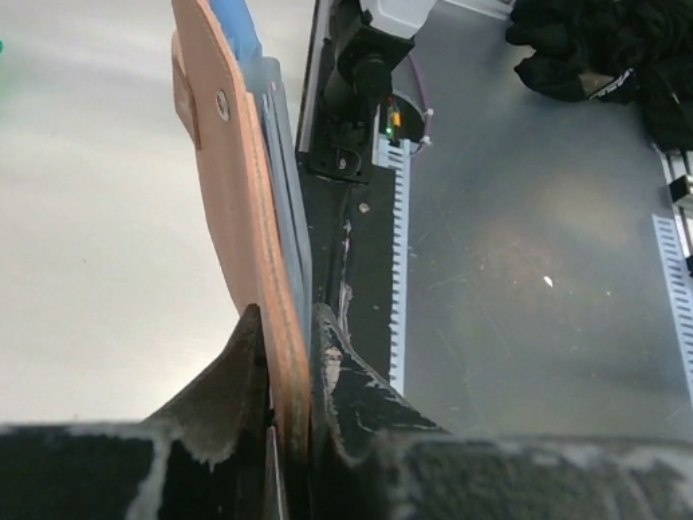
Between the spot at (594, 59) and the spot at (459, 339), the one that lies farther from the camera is the spot at (594, 59).
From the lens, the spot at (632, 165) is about 80.6 cm away.
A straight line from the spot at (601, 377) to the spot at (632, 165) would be 32.6 cm long.
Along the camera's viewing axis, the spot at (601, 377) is 63.3 cm out.
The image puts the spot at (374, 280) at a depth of 58.4 cm.
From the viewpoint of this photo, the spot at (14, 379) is 43.2 cm away.
